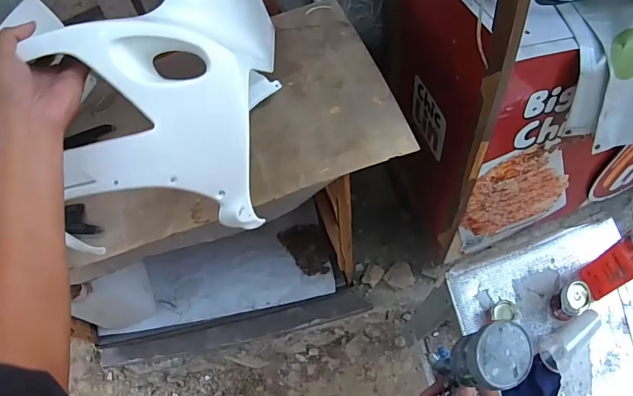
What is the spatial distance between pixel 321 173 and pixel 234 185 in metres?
0.232

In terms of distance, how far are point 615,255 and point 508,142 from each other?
0.350 meters

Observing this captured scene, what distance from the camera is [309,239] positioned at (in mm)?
1516

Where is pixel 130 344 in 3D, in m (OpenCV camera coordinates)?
(-0.721, 0.583, 1.538)

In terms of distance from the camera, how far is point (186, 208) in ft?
2.647

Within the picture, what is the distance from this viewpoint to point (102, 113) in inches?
35.79

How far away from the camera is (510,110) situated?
816 mm

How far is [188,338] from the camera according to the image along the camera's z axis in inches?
59.37

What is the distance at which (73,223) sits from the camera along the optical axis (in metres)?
0.846

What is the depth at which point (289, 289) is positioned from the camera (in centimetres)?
146.2

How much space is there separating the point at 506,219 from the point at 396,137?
68.2cm

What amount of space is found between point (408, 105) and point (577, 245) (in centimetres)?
67.0

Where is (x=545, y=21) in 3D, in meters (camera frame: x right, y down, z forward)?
(0.475, -0.351, 0.746)

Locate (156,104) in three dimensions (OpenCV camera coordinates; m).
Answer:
(-0.168, -0.100, 0.433)

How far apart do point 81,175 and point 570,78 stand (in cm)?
88.4

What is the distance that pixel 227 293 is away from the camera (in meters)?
1.485

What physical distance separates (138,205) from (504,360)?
2.378ft

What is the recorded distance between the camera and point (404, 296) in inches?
62.21
